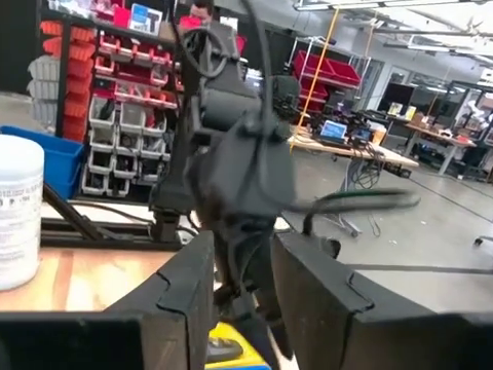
What advance is still needed to bring the fingertips level with the cup?
0.306 metres
Left or right: which way must the jaws travel to line up with the cup?
left
